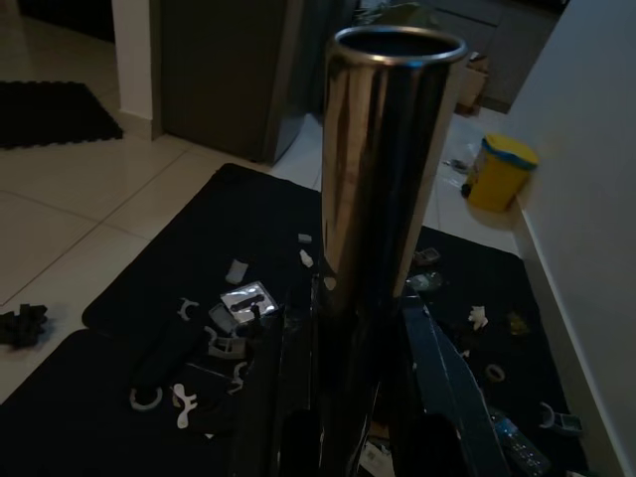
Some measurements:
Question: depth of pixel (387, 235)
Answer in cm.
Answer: approximately 6.7 cm

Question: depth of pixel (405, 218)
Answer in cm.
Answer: approximately 6.7 cm

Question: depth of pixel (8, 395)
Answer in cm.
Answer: approximately 76.7 cm

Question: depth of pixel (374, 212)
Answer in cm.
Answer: approximately 6.6 cm

